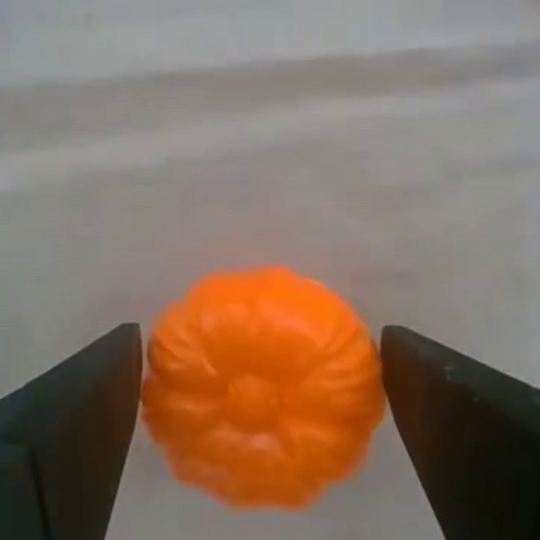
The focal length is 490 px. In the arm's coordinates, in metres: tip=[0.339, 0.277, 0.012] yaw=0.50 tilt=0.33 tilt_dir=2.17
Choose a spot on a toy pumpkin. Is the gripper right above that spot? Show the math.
Toy pumpkin: at (257, 381)
Where the gripper would land: (271, 349)
Gap right in the image: about -0.004 m
Gap up in the image: about -0.003 m
Image right, in the arm's axes = (cos(yaw), sin(yaw)) = (cos(0.50), sin(0.50)) = (0.878, 0.479)
Image up, in the arm's axes = (-sin(yaw), cos(yaw)) = (-0.479, 0.878)
Move = gap right * image right + gap up * image up = -0.004 * (0.878, 0.479) + (-0.003) * (-0.479, 0.878) = (-0.002, -0.005) m
Target = tip + move = (0.339, 0.277) + (-0.002, -0.005) = (0.337, 0.272) m
Distance to move = sqrt((-0.002)^2 + (-0.005)^2) = 0.005 m
Lined up (within 0.02 m)? 0.005 < 0.02, so yes
